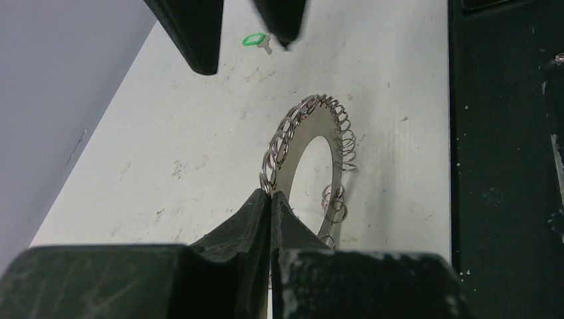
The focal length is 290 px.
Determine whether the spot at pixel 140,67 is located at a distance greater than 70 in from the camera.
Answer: no
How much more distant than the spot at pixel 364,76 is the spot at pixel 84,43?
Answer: 13.3 in
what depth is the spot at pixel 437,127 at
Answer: 10.3 in
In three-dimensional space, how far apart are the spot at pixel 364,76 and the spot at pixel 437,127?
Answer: 4.3 in
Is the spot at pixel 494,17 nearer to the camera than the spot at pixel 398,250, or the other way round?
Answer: the spot at pixel 398,250
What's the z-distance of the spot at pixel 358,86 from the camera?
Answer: 12.9 in
